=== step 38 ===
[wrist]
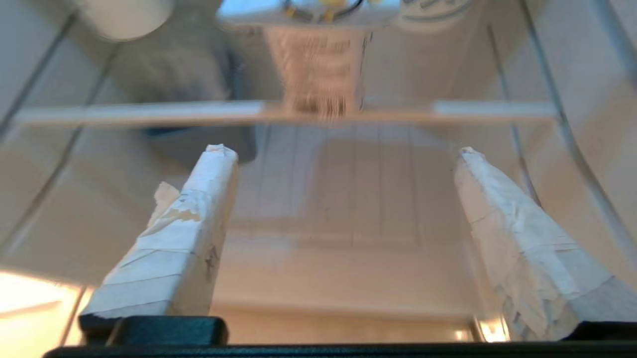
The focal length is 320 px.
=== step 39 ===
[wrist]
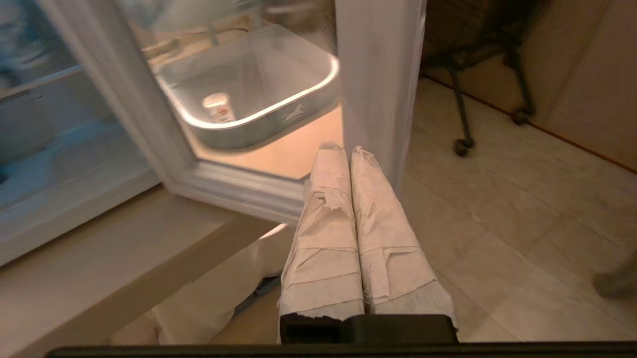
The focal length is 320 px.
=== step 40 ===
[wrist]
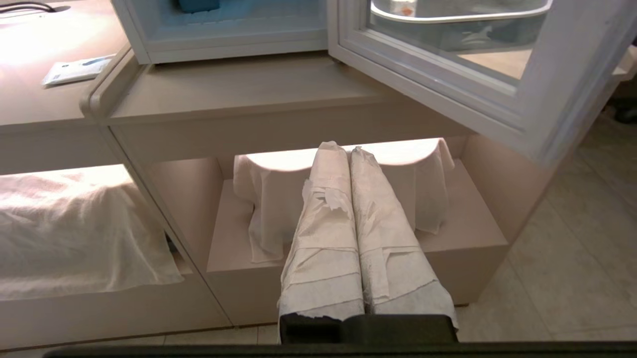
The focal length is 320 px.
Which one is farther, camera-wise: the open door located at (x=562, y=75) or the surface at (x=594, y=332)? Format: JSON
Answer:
{"answer": "surface at (x=594, y=332)"}
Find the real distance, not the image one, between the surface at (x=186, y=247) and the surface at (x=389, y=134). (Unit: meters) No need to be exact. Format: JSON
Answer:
{"answer_m": 0.54}
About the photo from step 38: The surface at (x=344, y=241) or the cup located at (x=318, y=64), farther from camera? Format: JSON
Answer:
{"answer": "surface at (x=344, y=241)"}
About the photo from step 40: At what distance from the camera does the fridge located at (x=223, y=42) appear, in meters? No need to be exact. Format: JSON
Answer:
{"answer_m": 0.56}
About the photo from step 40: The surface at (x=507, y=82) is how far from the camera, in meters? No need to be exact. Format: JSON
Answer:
{"answer_m": 0.35}
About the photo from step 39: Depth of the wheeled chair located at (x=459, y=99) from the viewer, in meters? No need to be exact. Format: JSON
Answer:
{"answer_m": 1.61}
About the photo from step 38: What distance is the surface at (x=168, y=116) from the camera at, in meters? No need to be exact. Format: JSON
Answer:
{"answer_m": 0.19}
